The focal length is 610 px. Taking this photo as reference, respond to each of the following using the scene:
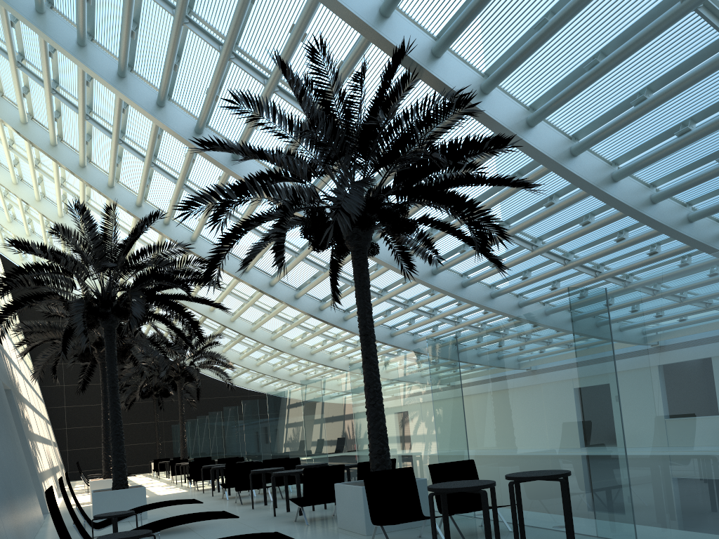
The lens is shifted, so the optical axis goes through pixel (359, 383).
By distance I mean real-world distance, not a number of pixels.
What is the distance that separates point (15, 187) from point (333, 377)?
17.6m

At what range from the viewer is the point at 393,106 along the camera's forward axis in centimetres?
739

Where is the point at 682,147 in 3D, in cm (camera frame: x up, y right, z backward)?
(366, 500, -947)

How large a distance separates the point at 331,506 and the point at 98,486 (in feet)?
29.8

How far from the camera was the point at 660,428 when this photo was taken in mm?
5891

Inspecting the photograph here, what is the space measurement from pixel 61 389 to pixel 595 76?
33.3m

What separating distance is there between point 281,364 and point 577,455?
2565cm

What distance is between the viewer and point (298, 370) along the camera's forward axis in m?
32.1

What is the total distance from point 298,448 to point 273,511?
4.28 m

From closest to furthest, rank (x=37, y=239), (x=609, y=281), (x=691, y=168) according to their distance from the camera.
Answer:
(x=691, y=168)
(x=609, y=281)
(x=37, y=239)

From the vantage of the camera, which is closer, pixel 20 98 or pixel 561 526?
pixel 561 526

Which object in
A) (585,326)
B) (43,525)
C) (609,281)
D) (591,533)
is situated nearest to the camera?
(585,326)

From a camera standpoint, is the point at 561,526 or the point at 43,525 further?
the point at 43,525

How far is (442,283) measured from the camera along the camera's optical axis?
53.4 feet

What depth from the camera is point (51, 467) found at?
2237 cm

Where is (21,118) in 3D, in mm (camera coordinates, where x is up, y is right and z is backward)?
(7723, -9870, -17872)

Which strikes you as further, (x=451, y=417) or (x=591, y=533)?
(x=451, y=417)

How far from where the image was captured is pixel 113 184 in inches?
737

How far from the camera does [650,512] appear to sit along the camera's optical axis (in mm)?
6040

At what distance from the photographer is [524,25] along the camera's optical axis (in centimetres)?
3084

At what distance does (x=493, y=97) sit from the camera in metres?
9.75

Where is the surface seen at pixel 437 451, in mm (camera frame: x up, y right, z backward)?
(-1075, 1221, -9637)

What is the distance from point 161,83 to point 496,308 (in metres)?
9.87
